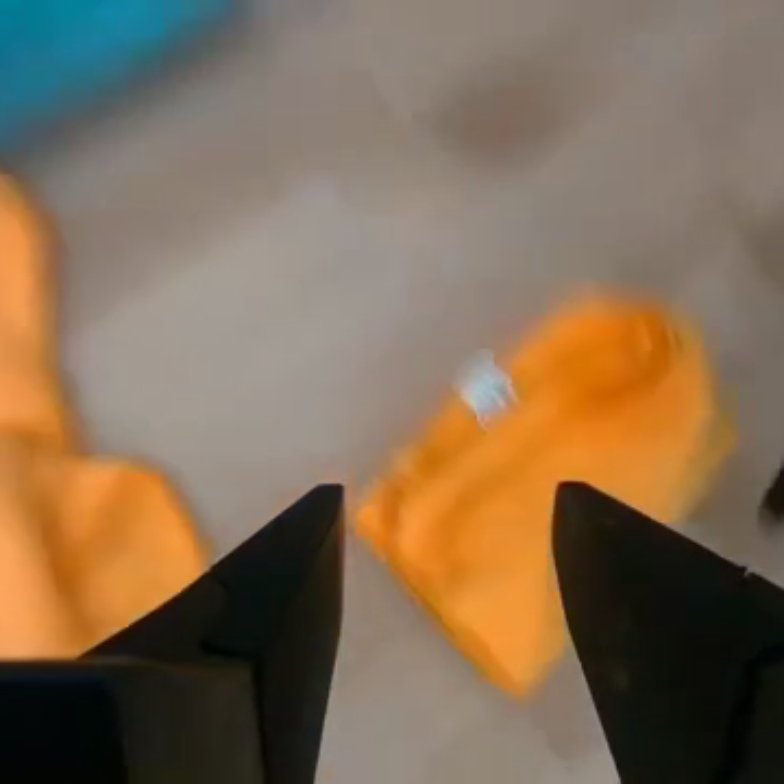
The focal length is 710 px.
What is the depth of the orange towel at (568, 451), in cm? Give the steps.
True span ≈ 15.4 cm
Endpoints: (431, 610), (678, 325)
Span in the image = √((678 − 431)² + (610 − 325)²) = 377 px
Distance from the camera = focal length × true span / span in the image = 710 × 15.4 / 377 = 29.0 cm
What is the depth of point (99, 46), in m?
0.285
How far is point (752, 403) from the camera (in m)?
0.347
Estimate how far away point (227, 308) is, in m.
0.316
